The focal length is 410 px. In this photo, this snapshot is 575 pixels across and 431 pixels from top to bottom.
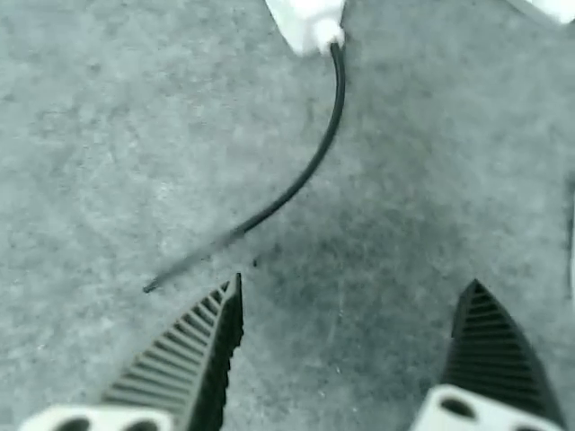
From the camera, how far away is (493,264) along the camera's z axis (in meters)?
0.135

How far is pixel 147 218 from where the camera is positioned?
141 mm

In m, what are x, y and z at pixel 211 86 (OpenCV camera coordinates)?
(-0.023, -0.043, 0.139)

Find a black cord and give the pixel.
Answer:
(311,169)

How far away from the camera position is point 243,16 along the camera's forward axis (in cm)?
13.8

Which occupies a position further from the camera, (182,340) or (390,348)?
(390,348)

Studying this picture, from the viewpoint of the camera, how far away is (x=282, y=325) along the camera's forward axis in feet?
0.457

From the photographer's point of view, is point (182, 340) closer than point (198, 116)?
Yes

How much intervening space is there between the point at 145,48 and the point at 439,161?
10.6 cm

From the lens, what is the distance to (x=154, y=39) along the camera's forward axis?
140mm

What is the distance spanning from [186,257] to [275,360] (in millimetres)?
47

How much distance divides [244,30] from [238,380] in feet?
0.390

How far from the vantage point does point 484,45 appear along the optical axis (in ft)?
0.436

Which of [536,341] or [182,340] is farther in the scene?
[536,341]

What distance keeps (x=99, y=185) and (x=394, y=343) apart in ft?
0.375

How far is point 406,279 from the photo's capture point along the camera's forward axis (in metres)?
0.136

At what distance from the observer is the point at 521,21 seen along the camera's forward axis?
0.132 m

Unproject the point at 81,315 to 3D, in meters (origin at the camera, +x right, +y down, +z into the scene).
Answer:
(-0.069, 0.036, 0.143)
